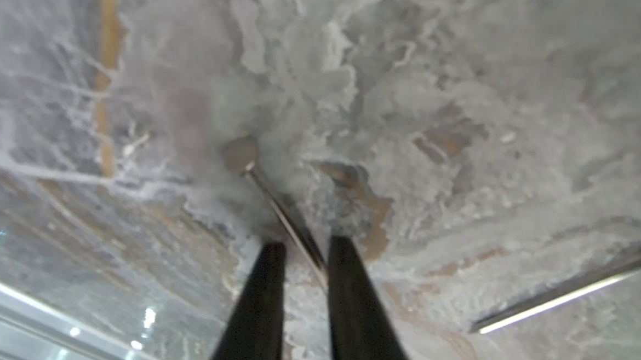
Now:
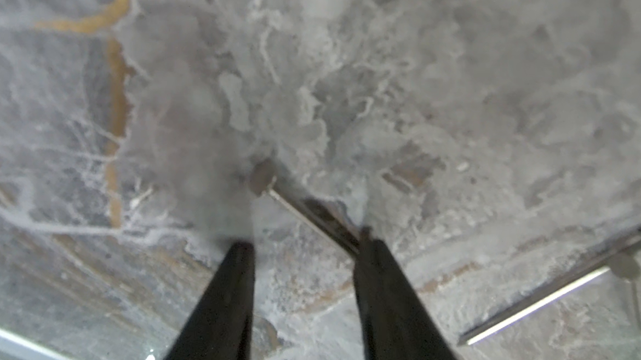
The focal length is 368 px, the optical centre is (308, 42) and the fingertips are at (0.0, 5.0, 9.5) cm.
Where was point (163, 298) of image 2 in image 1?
[159, 259]
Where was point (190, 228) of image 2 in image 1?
[190, 184]
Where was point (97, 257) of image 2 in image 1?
[87, 208]
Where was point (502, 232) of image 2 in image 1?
[539, 217]
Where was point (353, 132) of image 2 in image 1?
[386, 85]
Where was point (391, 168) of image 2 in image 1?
[425, 132]
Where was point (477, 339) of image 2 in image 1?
[490, 329]
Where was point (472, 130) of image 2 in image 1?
[528, 93]
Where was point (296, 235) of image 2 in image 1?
[309, 201]
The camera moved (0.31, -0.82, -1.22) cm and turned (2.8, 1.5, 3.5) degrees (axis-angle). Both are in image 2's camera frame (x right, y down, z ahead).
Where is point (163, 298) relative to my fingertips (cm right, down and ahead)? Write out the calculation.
Match in image 1: (159, 259)
Lens distortion: small
With the camera's turn undone = (159, 259) rotated by (-2.8, -1.5, -3.5) degrees = (157, 296)
Parallax in x = 157 − 163 = -6 px, too small to triangulate
Depth ≈ 10.5 cm
Right of the camera ≈ -4.1 cm
Down from the camera ≈ 6.9 cm
Offset = (right, down, depth) − fingertips = (-4.1, 6.9, 10.5) − (0.0, 5.0, 9.5) = (-4.1, 1.9, 1.0) cm
Is that point where the fingertips would close? no
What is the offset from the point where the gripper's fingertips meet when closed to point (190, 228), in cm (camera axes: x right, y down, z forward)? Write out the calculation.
Match in image 1: (190, 184)
Lens distortion: small, but non-square pixels can throw off triangulation
Depth ≈ 8.8 cm
Right of the camera ≈ -2.8 cm
Down from the camera ≈ 4.2 cm
Offset = (right, down, depth) − fingertips = (-2.8, 4.2, 8.8) − (0.0, 5.0, 9.5) = (-2.8, -0.8, -0.7) cm
Is that point where the fingertips would close? maybe
